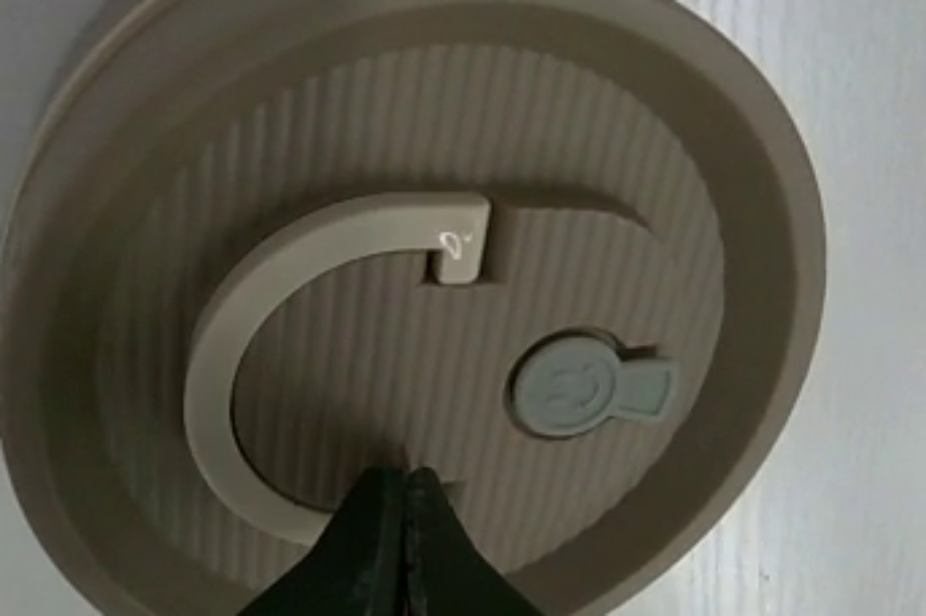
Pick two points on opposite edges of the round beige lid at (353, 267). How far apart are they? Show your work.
Actual span: about 10.9 cm
Endpoints: (0, 291), (822, 236)
Span in pixels = sqrt((822 - 0)^2 + (291 - 236)^2) = 824 px
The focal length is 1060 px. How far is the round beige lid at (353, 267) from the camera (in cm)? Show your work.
Depth = focal length * actual span / span in pixels = 1060 * 10.9 / 824 = 14.0 cm
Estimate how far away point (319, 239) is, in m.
0.127
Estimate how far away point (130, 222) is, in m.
0.124
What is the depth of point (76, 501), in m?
0.139
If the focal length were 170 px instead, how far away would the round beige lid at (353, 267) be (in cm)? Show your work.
Depth = focal length * actual span / span in pixels = 170 * 10.9 / 824 = 2.2 cm
